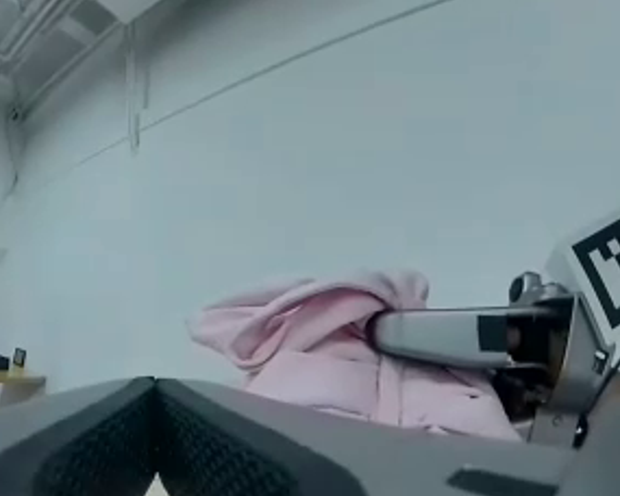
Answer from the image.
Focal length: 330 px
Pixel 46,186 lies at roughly 1.9m from the camera.
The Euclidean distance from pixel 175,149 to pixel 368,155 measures 0.9m.
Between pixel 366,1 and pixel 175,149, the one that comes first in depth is pixel 366,1.
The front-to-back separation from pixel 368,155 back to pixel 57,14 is 0.4m.
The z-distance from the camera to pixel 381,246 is 1.1m.
